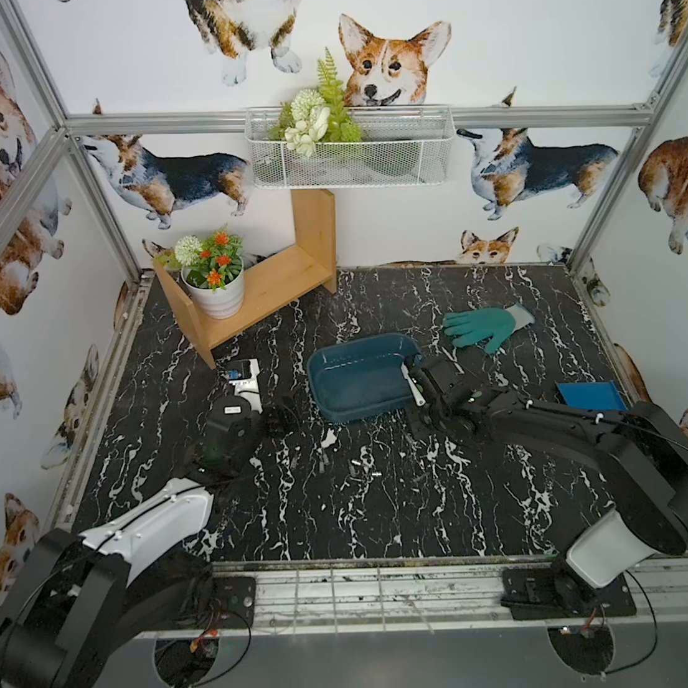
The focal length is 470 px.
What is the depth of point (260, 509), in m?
0.851
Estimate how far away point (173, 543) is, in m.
0.567
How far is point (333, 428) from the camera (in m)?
0.954
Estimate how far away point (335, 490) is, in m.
0.873
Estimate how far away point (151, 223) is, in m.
1.153
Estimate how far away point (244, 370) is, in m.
0.759
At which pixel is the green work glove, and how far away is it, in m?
(495, 327), 1.101 m
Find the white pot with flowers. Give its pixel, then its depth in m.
(212, 266), 0.944 m
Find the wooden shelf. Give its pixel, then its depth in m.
(279, 278), 1.162 m
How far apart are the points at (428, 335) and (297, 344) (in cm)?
31.2
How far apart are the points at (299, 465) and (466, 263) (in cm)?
71.4
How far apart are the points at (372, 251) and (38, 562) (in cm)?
98.4
